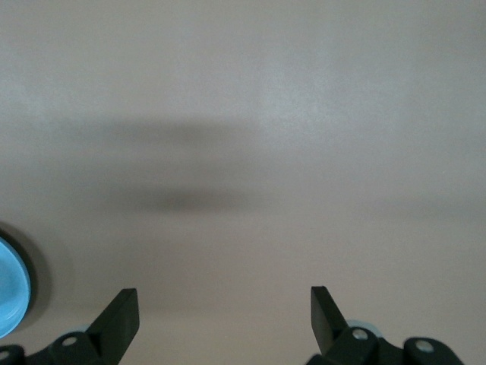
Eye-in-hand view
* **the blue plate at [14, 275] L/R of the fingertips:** Left.
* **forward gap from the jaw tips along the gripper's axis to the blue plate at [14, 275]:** 0.270 m.
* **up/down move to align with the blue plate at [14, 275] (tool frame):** 0.111 m down.
